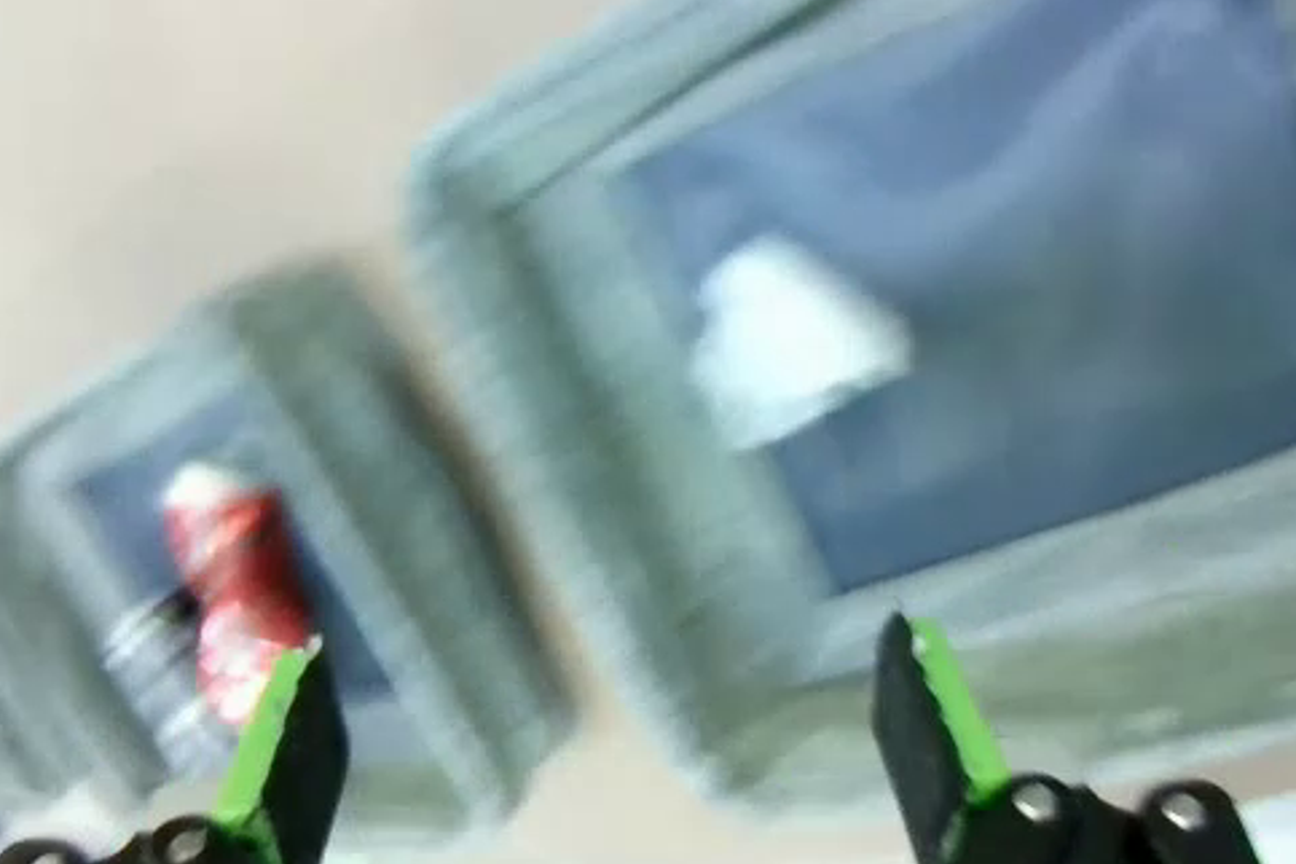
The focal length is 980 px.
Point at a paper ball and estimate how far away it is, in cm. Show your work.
Position in the image: (795, 334)
Endpoints: (743, 244), (829, 408)
Size in the image = sqrt((829 - 743)**2 + (408 - 244)**2) = 185 px
Actual size ~ 5.6 cm
Depth = focal length * actual size / size in the image = 980 * 5.6 / 185 = 29.7 cm
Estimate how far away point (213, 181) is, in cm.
37.4
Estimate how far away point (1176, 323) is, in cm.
24.6
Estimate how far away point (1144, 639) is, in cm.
25.1
